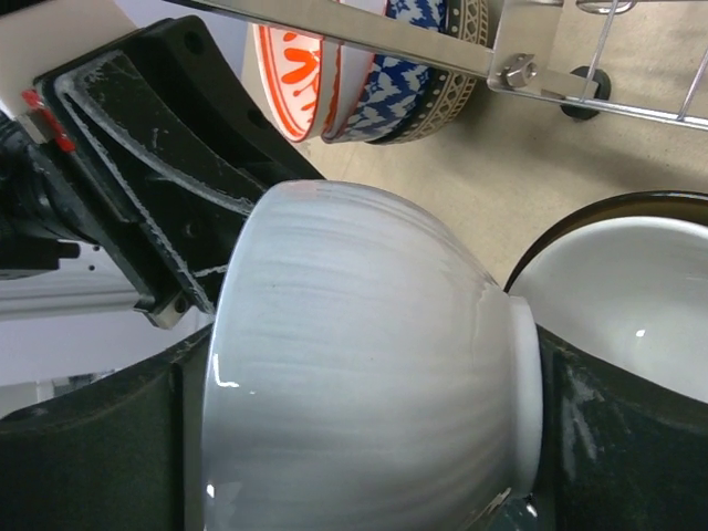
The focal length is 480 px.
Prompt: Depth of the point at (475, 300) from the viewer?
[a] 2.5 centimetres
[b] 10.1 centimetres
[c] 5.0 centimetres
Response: [b] 10.1 centimetres

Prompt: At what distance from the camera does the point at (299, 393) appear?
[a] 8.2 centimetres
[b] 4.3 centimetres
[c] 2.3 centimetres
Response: [a] 8.2 centimetres

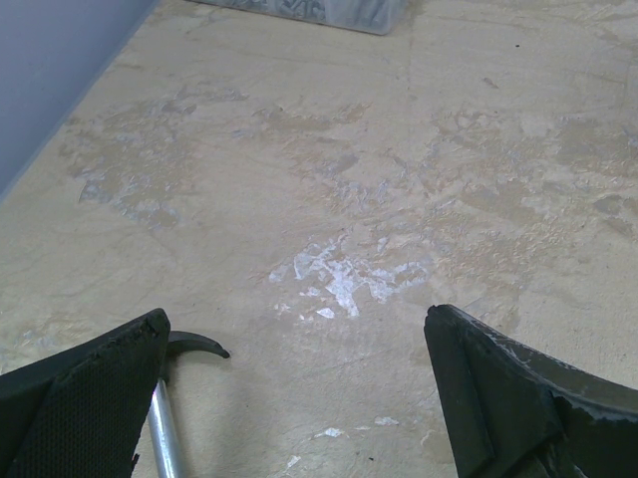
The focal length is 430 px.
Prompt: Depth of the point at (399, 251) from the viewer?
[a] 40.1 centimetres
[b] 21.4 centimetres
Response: [b] 21.4 centimetres

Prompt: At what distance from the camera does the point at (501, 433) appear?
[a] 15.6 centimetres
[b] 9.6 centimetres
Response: [b] 9.6 centimetres

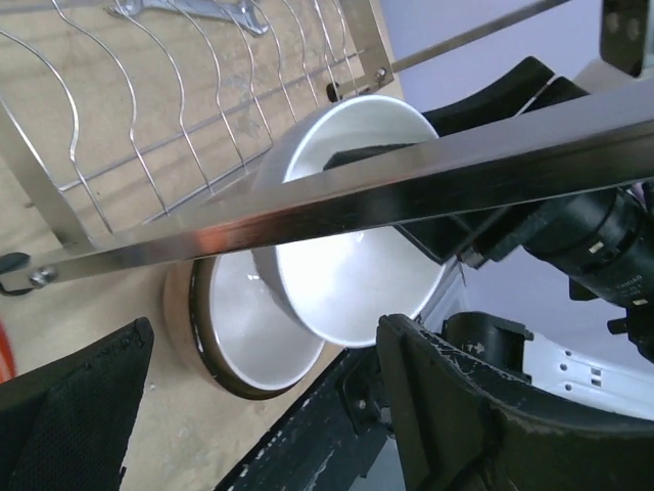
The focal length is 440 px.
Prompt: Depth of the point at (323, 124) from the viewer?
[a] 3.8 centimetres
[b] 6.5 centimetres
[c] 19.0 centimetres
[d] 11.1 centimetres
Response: [c] 19.0 centimetres

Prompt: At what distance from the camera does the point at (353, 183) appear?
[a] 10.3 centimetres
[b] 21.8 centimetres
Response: [a] 10.3 centimetres

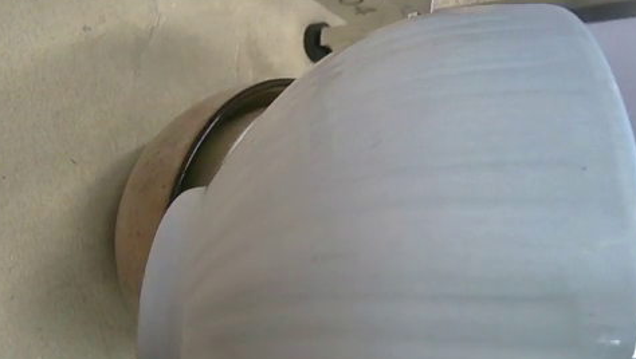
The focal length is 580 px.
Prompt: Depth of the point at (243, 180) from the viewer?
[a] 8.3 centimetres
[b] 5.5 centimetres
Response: [a] 8.3 centimetres

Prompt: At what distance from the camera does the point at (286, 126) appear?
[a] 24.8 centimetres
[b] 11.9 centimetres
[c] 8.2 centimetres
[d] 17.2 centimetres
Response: [c] 8.2 centimetres

